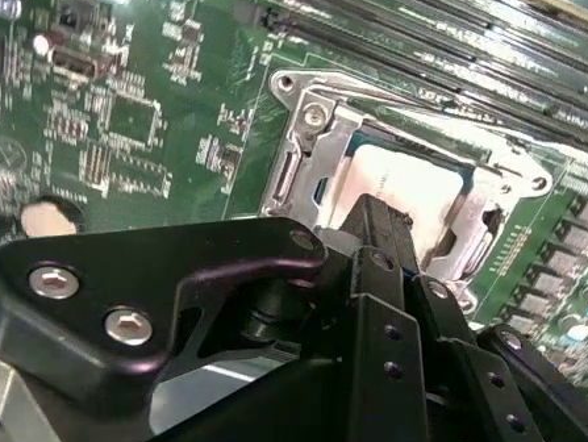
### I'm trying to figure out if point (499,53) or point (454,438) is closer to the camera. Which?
Point (454,438)

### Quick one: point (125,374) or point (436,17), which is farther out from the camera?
Point (436,17)

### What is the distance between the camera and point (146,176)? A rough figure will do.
8 in

